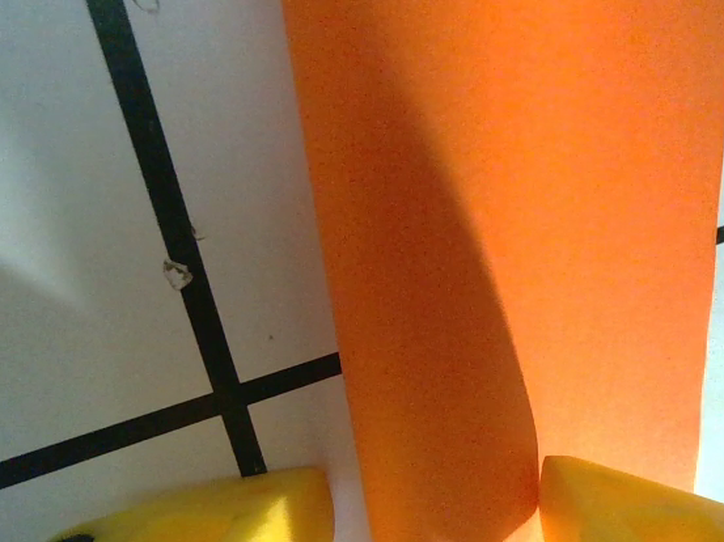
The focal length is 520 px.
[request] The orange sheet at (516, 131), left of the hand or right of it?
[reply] Pretty sure it's right.
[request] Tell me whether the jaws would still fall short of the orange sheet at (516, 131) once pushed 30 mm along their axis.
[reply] no
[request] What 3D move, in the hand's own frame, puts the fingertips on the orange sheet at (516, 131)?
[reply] Shift 14 mm to the right, 59 mm up and 15 mm forward.
